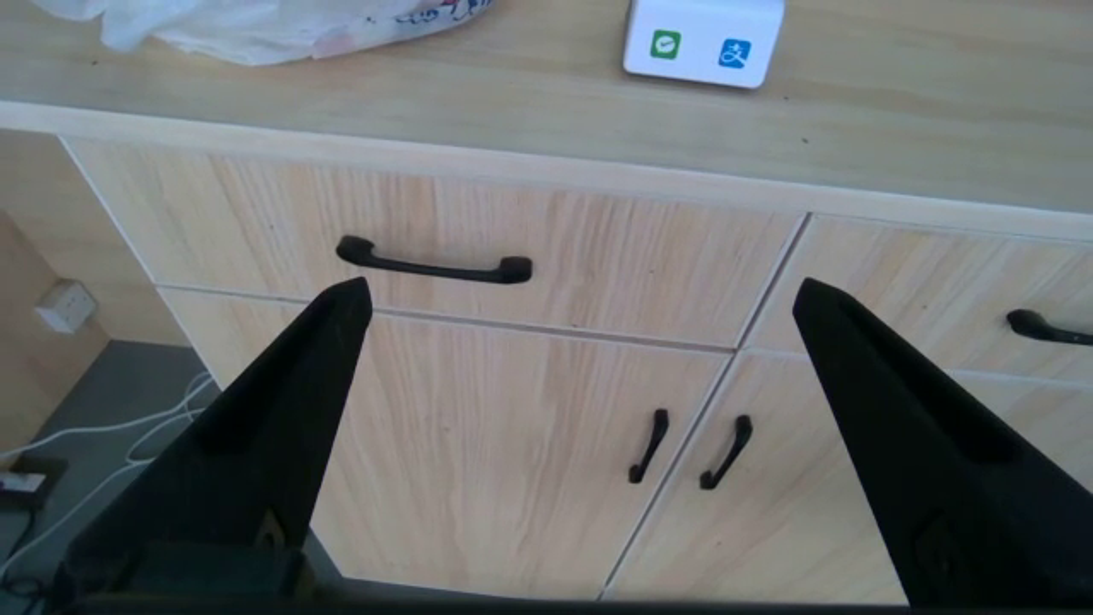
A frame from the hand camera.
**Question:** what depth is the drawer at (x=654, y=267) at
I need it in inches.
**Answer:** 14.5 in

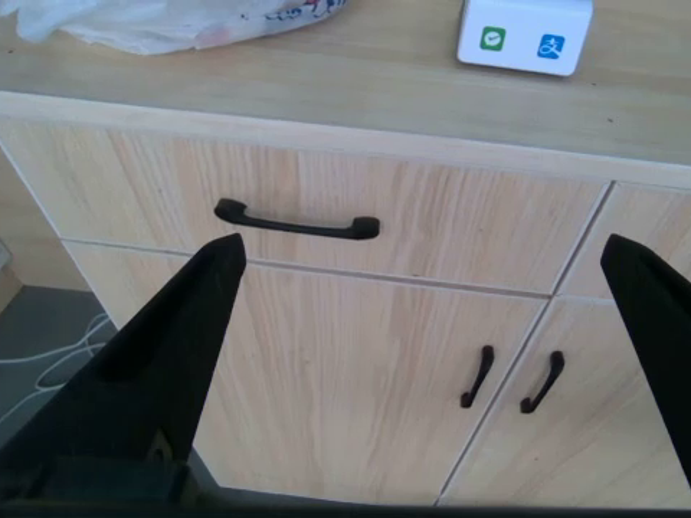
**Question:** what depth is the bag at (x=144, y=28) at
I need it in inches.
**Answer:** 13.1 in

